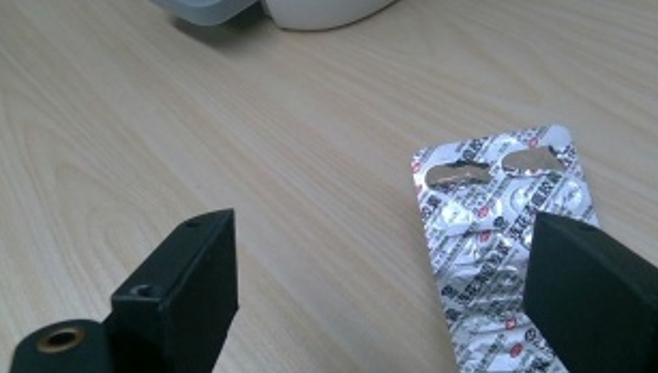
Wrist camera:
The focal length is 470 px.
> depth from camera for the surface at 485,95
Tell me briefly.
The surface at 485,95 sits 20.6 cm from the camera.
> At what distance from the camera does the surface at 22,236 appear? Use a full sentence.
From the lens, the surface at 22,236 is about 20.3 cm away.
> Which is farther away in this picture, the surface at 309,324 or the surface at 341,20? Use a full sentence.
Of the two, the surface at 309,324 and the surface at 341,20, the farther is the surface at 341,20.
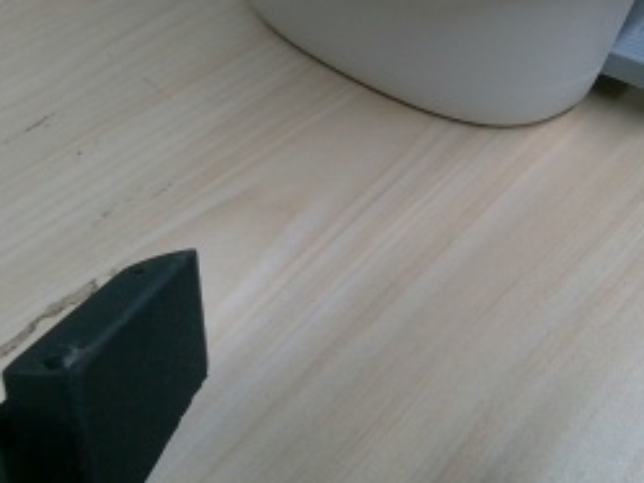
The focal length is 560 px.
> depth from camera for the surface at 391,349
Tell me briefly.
The surface at 391,349 sits 16.9 cm from the camera.
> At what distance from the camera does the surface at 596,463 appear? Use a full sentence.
From the lens, the surface at 596,463 is about 14.6 cm away.
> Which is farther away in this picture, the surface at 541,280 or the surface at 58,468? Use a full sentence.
Of the two, the surface at 541,280 and the surface at 58,468, the farther is the surface at 541,280.
